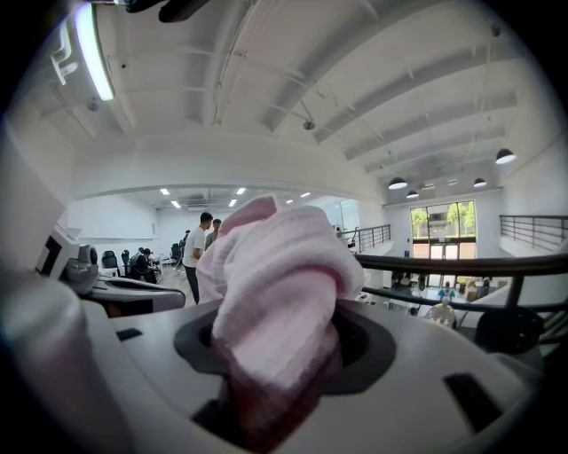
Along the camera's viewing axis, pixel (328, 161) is 12.0 feet out.
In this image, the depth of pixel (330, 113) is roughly 7.8 feet.
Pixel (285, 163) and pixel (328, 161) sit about 5.3 feet from each other.
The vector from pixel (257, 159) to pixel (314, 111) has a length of 5.4 feet.
